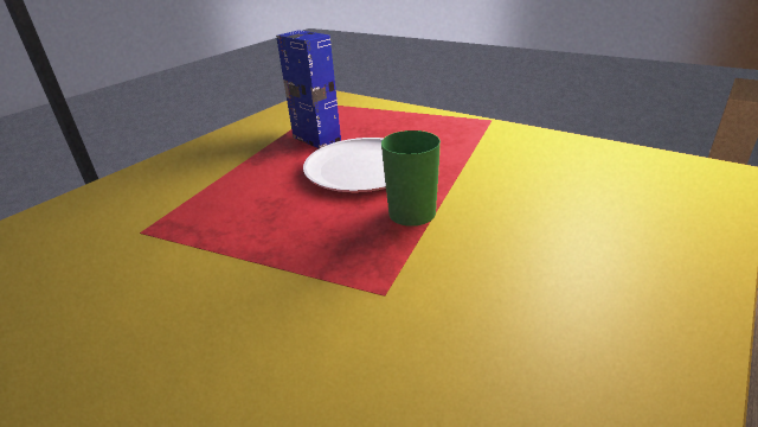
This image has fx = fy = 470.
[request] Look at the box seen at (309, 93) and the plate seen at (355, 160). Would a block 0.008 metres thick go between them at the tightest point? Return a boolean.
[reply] True
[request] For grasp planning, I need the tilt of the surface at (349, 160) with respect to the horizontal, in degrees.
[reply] 0 degrees
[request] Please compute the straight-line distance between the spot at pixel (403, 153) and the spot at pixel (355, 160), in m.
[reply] 0.151 metres
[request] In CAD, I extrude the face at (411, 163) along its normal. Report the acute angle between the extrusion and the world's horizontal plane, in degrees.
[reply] 2 degrees
